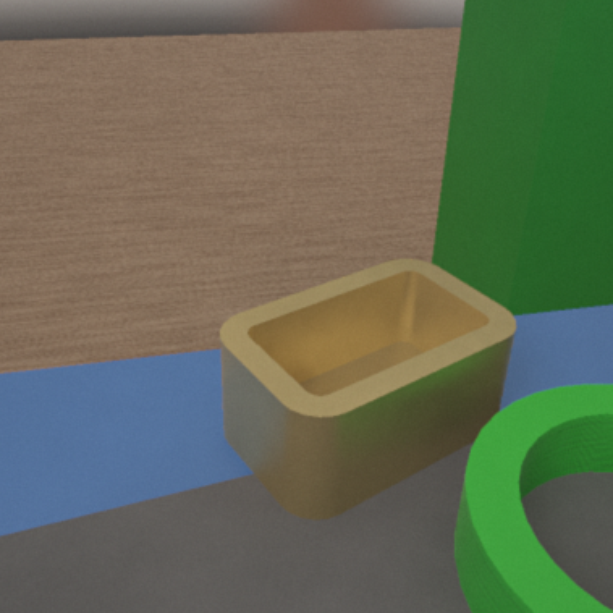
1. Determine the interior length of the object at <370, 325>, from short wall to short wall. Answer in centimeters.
7.0
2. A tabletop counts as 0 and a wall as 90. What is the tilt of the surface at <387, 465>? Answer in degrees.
90
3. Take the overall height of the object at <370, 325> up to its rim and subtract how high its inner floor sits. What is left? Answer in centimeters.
3.1
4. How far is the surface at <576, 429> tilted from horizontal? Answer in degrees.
90
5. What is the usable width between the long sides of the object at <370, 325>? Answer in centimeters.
3.9
